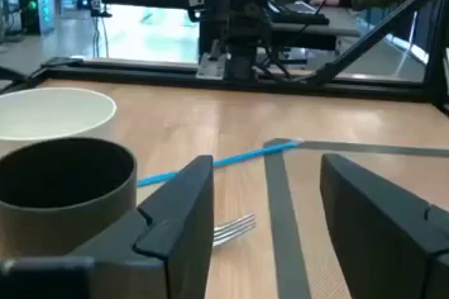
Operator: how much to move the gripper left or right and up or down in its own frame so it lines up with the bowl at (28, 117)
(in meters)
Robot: Move 0.232 meters to the left and 0.120 meters down.
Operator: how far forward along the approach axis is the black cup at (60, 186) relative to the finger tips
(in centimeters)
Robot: About 12.1 centimeters along the axis.
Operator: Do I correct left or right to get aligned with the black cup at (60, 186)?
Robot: Hmm, left.
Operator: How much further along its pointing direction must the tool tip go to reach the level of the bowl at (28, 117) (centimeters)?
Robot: Still 32.0 centimeters.
